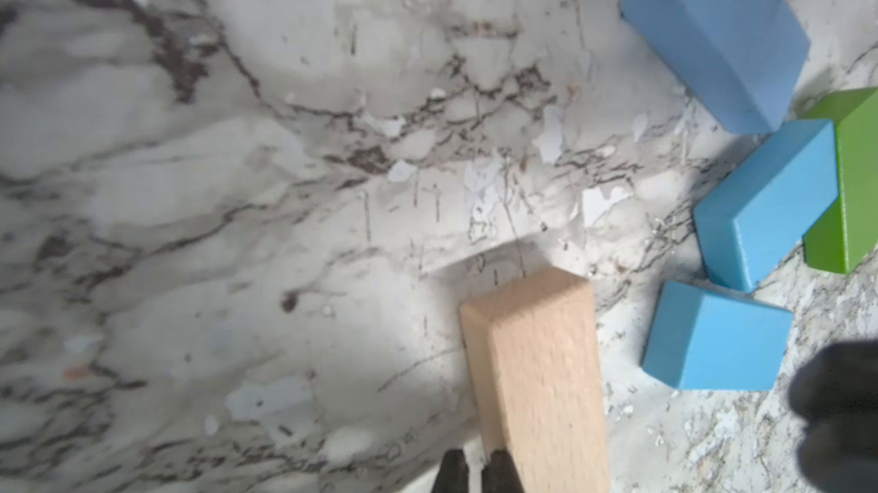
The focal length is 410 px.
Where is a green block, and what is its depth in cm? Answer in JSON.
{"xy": [854, 178], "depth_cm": 15.2}
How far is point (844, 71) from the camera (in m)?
0.166
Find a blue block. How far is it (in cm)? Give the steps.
Position in the image: (766, 202)
Edges: (705, 267), (835, 137)
Span in pixels = sqrt((835 - 705)**2 + (267 - 137)**2) = 184 px
Physical span ~ 6.2 cm
Depth = focal length * physical span / span in pixels = 410 * 6.2 / 184 = 13.8 cm
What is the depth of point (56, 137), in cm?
6.1
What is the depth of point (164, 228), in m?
0.069
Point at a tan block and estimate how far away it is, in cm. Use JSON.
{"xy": [539, 393], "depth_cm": 9.1}
